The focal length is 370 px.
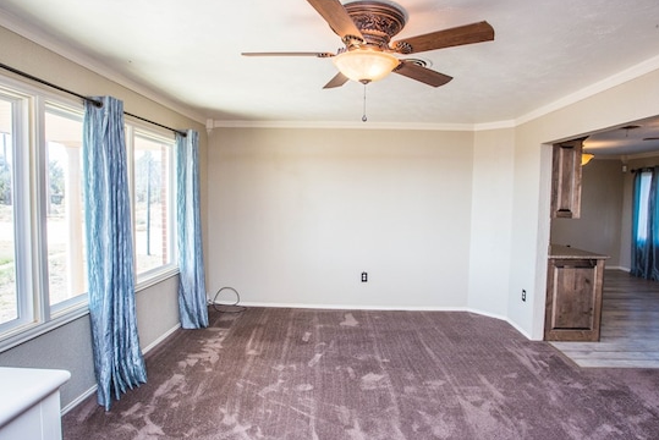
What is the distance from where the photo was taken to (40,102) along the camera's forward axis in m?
2.34

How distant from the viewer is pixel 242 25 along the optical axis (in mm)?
2058

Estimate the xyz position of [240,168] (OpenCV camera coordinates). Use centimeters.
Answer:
(-116, -68, 488)

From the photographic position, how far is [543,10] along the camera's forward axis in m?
1.77

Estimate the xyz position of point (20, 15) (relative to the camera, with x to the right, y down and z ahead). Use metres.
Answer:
(-1.66, -1.10, 2.05)

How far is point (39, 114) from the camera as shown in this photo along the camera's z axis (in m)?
2.34

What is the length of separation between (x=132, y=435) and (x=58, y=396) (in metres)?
1.44

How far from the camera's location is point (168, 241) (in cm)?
414

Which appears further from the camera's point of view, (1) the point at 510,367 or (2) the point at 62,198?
(1) the point at 510,367

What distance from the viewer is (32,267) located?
232cm

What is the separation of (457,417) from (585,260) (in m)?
2.36

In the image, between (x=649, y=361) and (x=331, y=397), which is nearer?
(x=331, y=397)

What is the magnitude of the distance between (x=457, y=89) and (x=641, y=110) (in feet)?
4.22

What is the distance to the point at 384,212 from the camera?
480 cm

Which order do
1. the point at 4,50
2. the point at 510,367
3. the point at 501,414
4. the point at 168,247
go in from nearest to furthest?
the point at 4,50, the point at 501,414, the point at 510,367, the point at 168,247

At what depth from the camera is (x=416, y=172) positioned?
15.6ft

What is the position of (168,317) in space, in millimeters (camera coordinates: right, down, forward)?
(-1685, 1016, 3958)

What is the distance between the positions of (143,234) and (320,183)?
6.99 feet

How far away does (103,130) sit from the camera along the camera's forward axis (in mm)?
2656

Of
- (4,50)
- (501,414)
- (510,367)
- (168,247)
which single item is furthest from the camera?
(168,247)

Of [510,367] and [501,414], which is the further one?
[510,367]

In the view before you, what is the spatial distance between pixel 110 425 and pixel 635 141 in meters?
7.04

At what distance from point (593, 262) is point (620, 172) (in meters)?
5.18
